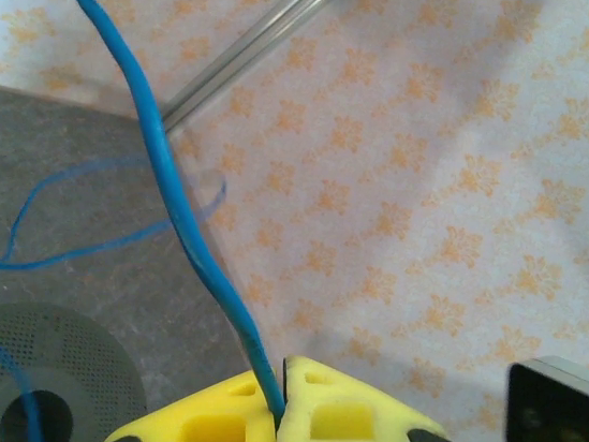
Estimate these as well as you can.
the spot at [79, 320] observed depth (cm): 37.6
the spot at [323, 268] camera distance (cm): 64.5
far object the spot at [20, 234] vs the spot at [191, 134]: spot at [191, 134]
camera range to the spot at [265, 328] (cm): 69.5
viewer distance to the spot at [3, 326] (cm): 32.1
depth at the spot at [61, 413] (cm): 33.4
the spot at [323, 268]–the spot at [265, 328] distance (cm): 14.9
